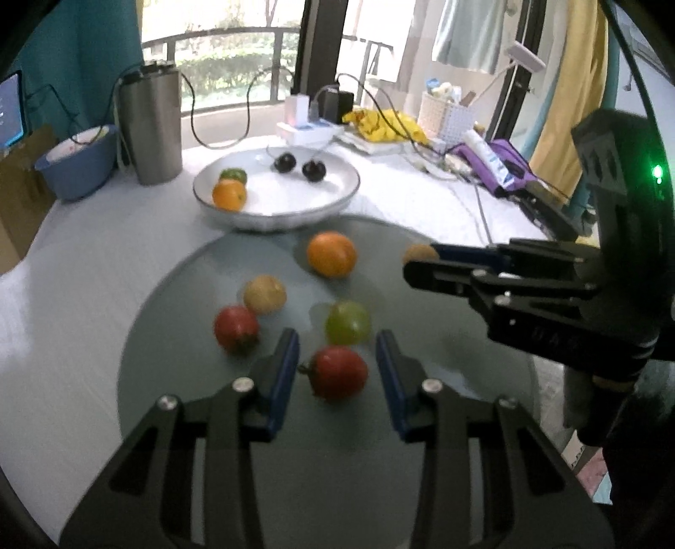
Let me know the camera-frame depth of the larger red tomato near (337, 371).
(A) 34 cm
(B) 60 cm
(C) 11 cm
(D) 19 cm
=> (C)
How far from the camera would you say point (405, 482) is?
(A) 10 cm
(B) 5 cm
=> (A)
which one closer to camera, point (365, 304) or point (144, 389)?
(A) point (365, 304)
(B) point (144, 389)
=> (B)
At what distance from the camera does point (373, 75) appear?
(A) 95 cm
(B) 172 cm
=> (B)
